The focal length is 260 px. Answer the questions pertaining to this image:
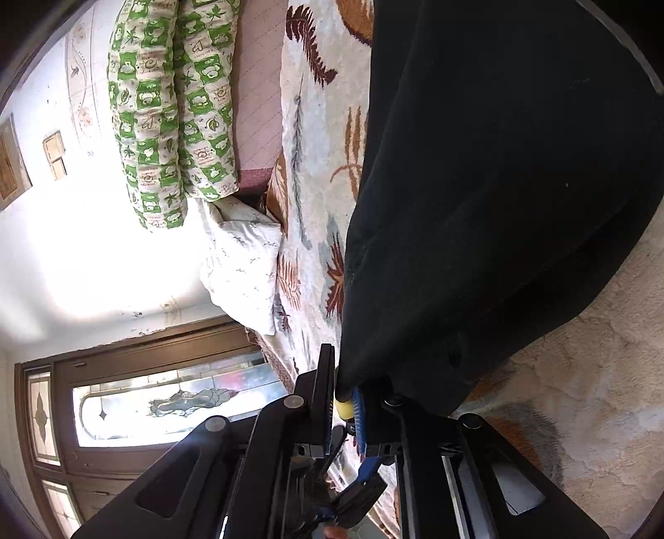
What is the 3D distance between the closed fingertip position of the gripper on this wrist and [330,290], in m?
0.187

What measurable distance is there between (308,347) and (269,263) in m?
0.190

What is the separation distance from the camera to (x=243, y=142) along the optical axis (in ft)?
1.302

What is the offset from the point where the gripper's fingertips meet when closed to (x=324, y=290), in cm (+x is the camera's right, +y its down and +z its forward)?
(-1.9, -2.9, 20.3)

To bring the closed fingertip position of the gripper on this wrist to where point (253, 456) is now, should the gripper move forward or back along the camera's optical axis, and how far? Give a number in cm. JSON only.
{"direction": "back", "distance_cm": 7.8}

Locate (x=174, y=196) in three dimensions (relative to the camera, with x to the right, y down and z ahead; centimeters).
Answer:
(-27.8, -15.0, 35.0)

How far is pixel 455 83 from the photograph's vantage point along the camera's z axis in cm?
7.0

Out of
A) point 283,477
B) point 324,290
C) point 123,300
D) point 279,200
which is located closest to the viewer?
point 283,477

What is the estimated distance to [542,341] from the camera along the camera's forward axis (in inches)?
3.22

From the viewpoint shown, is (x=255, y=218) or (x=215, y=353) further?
(x=215, y=353)

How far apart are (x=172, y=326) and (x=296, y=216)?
1162 millimetres

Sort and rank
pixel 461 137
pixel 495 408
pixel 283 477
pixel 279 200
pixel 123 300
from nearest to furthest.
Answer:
pixel 283 477 → pixel 461 137 → pixel 495 408 → pixel 279 200 → pixel 123 300

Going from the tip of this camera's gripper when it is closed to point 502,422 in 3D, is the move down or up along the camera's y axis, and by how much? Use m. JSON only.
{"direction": "down", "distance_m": 0.039}

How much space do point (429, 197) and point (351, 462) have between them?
0.437 metres

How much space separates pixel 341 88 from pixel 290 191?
0.240m

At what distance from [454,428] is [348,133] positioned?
0.217 metres

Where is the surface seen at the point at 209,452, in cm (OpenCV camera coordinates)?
(-3.5, 4.6, 5.2)

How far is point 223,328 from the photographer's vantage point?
1.228 meters

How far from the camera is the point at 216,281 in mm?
602

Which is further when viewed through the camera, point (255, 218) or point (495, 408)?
point (255, 218)

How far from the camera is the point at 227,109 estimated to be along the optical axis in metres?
0.301

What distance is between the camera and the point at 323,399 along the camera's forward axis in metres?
0.082

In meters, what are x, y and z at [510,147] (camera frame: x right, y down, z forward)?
(0.059, -0.047, 0.063)

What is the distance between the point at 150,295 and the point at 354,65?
1.304m

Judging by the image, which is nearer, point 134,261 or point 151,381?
point 134,261

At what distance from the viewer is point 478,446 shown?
5.4cm

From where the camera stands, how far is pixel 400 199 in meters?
0.108
